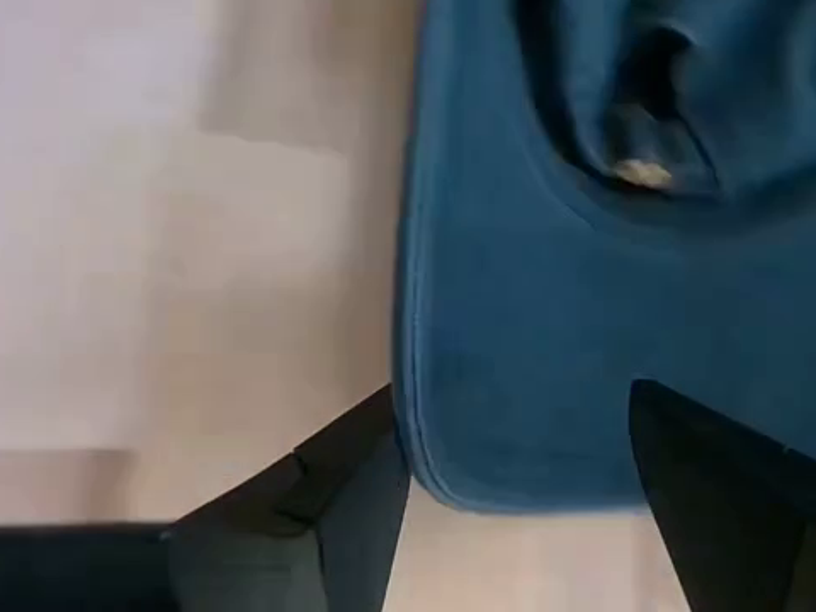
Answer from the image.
Query: What's the sideways correction so the jaws line up with the dark blue hat? Say it as you would aloud.
Result: Right by two inches.
Query: From the wrist cam's point of view, where is the brim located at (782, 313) relative to the gripper's aim, horizontally and vertically? Say it as you would aloud.
Result: Right by three inches, up by zero inches.
Query: Robot self-check: advance 4 inches in gripper direction; still short of the dark blue hat? (yes/no)
Result: No.
